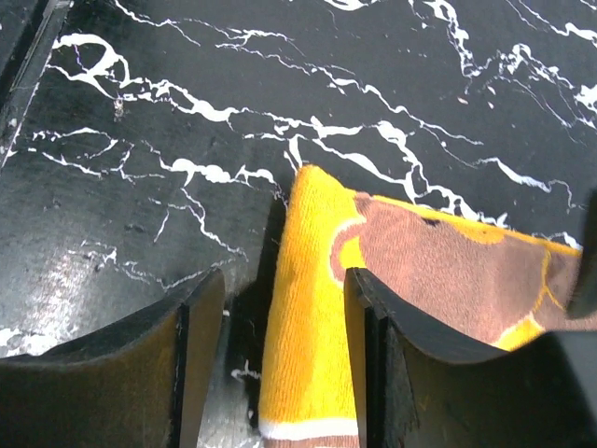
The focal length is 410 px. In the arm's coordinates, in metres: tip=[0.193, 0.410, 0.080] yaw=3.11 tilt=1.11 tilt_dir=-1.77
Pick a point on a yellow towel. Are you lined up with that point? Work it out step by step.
Yellow towel: at (484, 275)
Going straight down, the gripper lands at: (247, 285)
Offset right in the image ≈ 0.136 m
Offset up in the image ≈ 0.006 m
Image right, in the arm's axes = (cos(yaw), sin(yaw)) = (cos(3.11), sin(3.11)) = (-1.000, 0.032)
Image up, in the arm's axes = (-sin(yaw), cos(yaw)) = (-0.032, -1.000)
Move = offset right × image right + offset up × image up = 0.136 × (-1.000, 0.032) + 0.006 × (-0.032, -1.000) = (-0.136, -0.002) m
Goal = tip + move = (0.193, 0.410) + (-0.136, -0.002) = (0.057, 0.408) m
Length of the move = √((-0.136)² + (-0.002)²) = 0.136 m
Lined up (within 0.02 m)? 0.136 ≥ 0.02, so no
